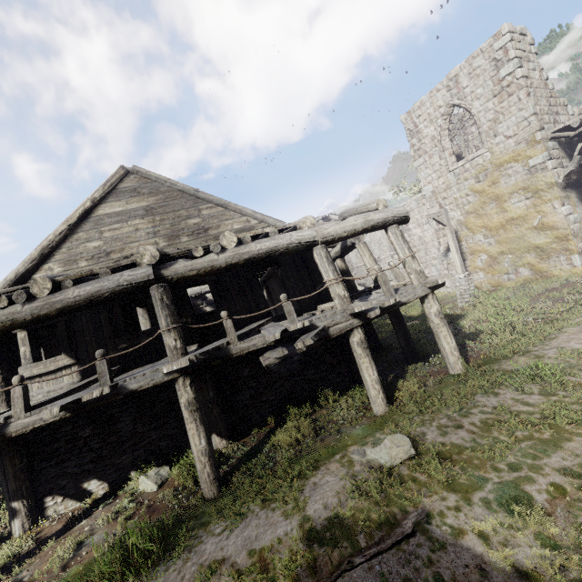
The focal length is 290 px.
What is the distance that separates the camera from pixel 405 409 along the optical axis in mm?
6852

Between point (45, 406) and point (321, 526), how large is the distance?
225 inches

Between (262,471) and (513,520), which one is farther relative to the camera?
(262,471)

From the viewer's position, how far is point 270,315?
9406mm

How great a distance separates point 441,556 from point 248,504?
10.5ft

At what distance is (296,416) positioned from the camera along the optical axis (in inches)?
335

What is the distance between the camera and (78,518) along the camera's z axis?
21.9 feet

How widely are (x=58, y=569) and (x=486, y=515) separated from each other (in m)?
7.30

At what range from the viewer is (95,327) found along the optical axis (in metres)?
8.24

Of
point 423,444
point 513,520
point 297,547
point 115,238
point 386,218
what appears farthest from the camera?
point 115,238

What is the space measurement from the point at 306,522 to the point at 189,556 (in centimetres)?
182

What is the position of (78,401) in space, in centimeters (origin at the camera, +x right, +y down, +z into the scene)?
(-406, 211, 557)

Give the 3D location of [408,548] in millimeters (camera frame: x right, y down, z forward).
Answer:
(1424, 3116, 3518)

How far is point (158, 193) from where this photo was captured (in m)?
9.34

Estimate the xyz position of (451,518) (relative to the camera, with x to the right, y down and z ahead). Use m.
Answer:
(2.05, 2.92, 3.72)

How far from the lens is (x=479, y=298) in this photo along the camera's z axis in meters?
14.4

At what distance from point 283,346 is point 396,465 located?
10.5 ft

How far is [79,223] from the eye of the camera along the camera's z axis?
8.77m

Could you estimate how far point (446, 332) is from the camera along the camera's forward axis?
792 centimetres

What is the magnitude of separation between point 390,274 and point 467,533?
1037 inches

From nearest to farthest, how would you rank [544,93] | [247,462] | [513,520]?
[513,520] → [247,462] → [544,93]

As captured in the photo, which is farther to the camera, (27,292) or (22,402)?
(27,292)

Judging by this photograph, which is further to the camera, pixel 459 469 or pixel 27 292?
pixel 27 292
